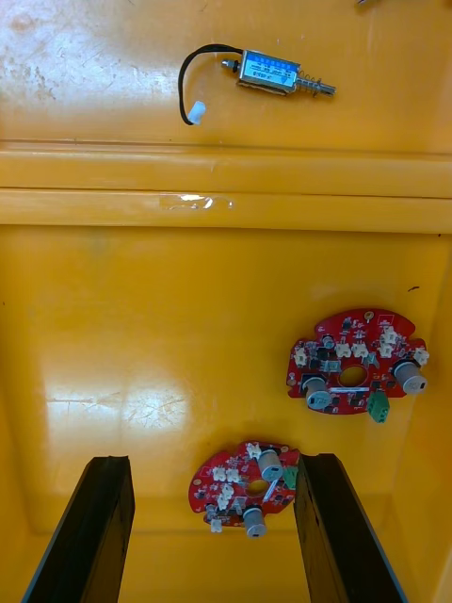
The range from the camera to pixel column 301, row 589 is 294 mm.
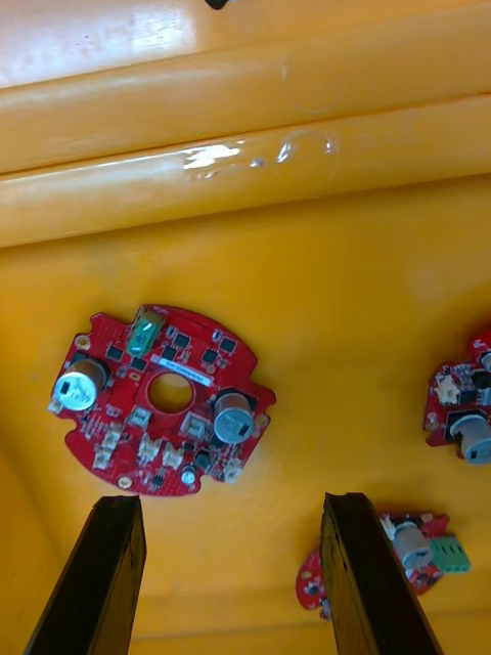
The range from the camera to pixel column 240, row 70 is 77 mm.
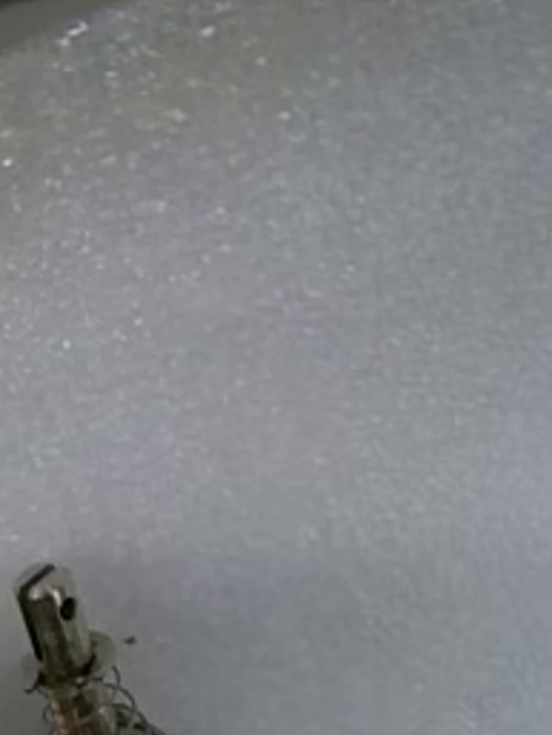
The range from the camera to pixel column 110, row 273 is 104 mm.
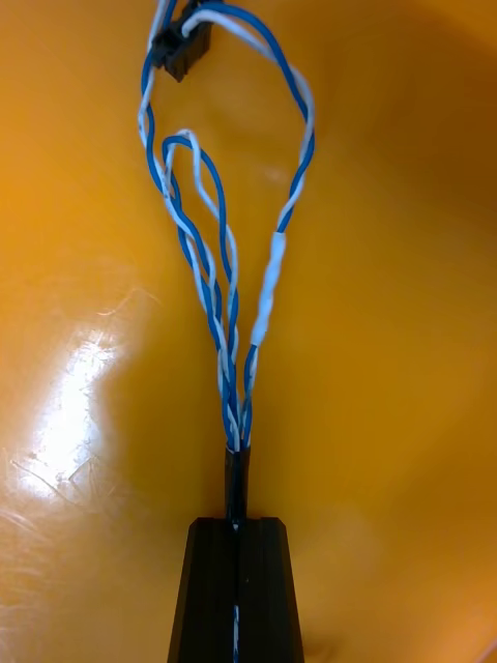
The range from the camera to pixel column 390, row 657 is 111 mm.
